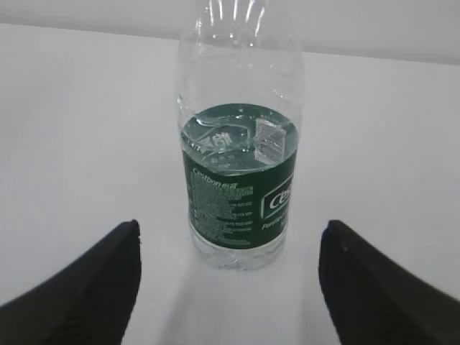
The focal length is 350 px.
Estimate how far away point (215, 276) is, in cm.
20.4
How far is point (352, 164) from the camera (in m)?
0.278
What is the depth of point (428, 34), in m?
0.408
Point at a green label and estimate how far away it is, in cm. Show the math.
Position in the image: (238, 212)
Endpoints: (189, 200), (289, 200)
Size in pixels = 289 − 189 = 100 px
Real size ≈ 5.1 cm
Depth = focal length × real size ÷ size in pixels = 350 × 5.1 ÷ 100 = 17.8 cm
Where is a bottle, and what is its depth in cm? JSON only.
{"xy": [240, 73], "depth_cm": 39.4}
